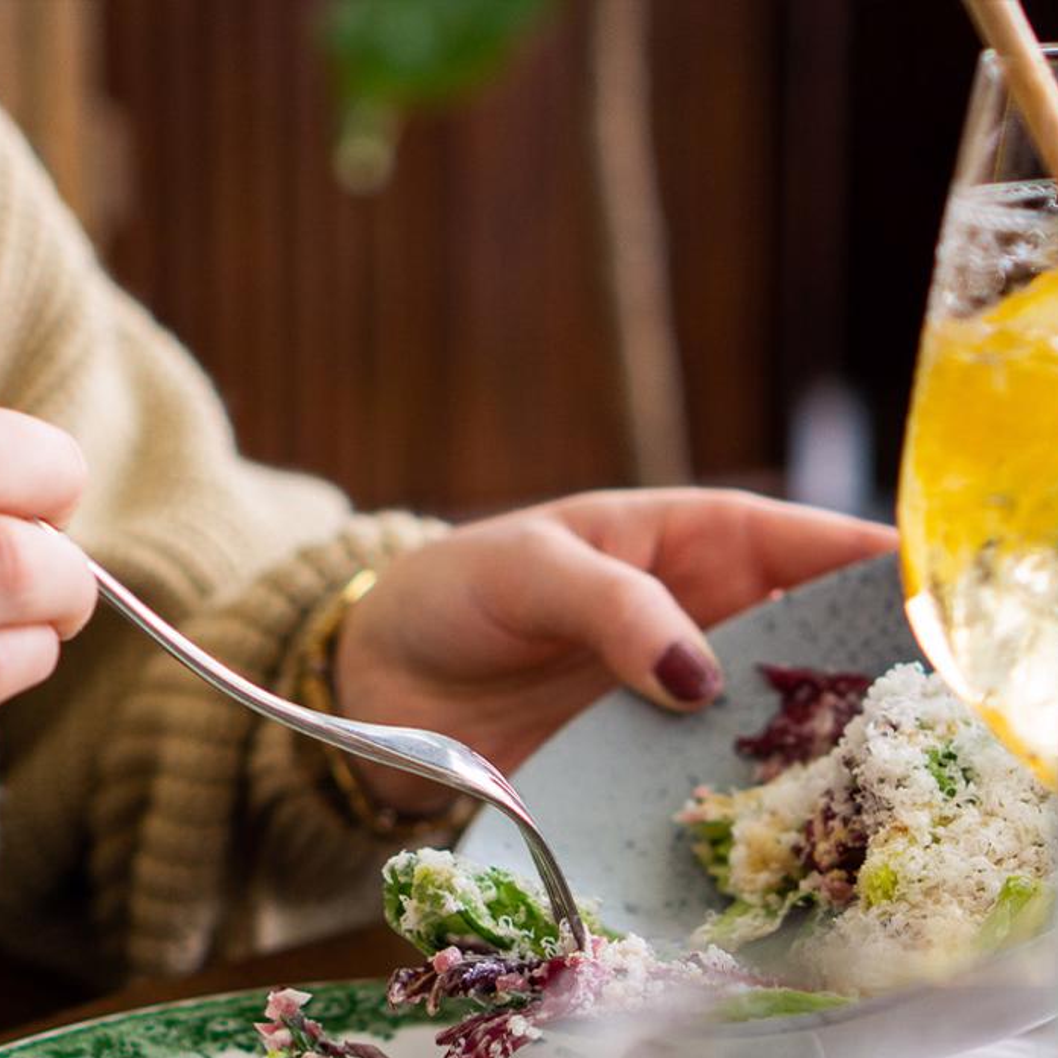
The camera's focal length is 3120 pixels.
I'd like the distance from the camera to the gold chain bracelet at 327,701. In mm, please.
The camera sees the gold chain bracelet at 327,701 at a depth of 723 mm.
Roughly how far is the gray speckled plate at 675,756 from the gold chain bracelet at 327,701 in the actual scene? In mm, please.
The distance from the gray speckled plate at 675,756 to the gold chain bracelet at 327,701 is 137 mm.
